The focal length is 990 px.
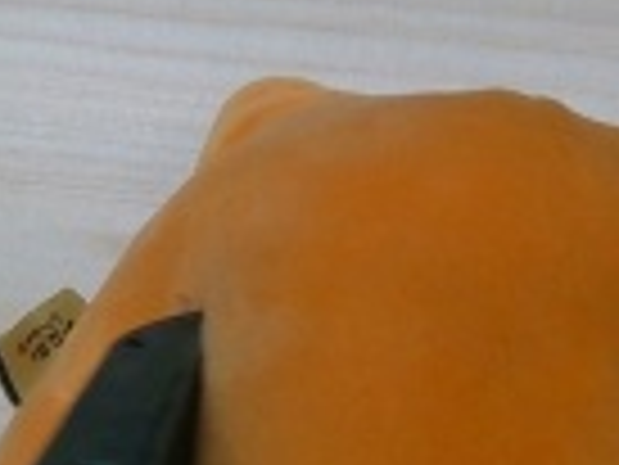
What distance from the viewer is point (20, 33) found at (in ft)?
0.689

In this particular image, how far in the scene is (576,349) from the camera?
87mm

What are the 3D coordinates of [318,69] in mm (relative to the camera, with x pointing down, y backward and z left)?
(-33, -205, -2)

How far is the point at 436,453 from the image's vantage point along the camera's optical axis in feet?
0.265

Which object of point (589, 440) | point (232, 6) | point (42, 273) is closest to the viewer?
point (589, 440)

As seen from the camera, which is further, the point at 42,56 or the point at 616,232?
the point at 42,56

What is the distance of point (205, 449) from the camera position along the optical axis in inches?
3.38

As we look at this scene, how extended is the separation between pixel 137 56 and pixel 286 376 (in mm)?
134

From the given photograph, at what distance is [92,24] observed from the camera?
0.690 feet

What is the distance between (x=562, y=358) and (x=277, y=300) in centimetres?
2.7

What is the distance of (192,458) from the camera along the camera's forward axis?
0.084m

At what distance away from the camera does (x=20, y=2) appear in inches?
8.39

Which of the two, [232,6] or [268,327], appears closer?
[268,327]

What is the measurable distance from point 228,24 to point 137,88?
23 millimetres

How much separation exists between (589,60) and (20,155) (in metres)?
0.117

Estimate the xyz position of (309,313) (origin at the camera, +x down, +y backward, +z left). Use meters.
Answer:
(0.008, -0.091, 0.000)

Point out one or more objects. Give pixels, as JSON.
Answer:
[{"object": "plush toy", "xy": [413, 191]}]

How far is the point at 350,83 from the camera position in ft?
0.668
